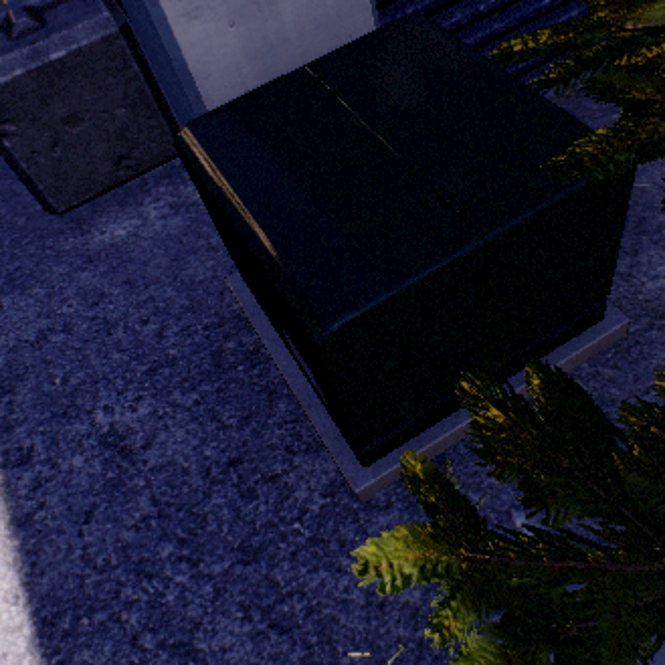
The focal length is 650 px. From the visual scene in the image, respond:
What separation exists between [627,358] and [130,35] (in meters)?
3.18

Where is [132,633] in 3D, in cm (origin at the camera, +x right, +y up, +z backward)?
(-83, -125, -274)

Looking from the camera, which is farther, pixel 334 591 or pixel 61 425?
pixel 61 425

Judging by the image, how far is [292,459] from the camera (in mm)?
3040

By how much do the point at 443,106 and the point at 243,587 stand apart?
2.13 m

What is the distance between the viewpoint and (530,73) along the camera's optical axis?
4084 mm

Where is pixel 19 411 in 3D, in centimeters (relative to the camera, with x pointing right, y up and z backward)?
(-167, -42, -357)

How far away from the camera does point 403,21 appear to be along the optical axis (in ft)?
9.65

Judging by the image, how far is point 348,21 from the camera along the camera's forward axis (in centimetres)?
301

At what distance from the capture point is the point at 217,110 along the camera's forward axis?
283 centimetres

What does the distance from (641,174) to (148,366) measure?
295 centimetres

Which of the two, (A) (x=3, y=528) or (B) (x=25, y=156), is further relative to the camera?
(B) (x=25, y=156)

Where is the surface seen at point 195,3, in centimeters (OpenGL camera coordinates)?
(-55, 133, -265)

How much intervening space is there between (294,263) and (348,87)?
0.97 meters

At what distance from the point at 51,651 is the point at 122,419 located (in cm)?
108

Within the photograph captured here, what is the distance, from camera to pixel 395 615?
255 cm

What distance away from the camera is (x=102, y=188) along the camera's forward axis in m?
4.21

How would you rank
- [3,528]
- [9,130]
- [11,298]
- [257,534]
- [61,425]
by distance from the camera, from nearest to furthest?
[257,534] → [3,528] → [61,425] → [9,130] → [11,298]

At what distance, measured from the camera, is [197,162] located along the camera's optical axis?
2.69 m

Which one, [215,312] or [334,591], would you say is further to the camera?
[215,312]

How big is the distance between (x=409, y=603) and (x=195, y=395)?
1.50 metres

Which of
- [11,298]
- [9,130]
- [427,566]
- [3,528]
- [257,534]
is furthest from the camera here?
[11,298]

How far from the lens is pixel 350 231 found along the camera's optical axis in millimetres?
2230
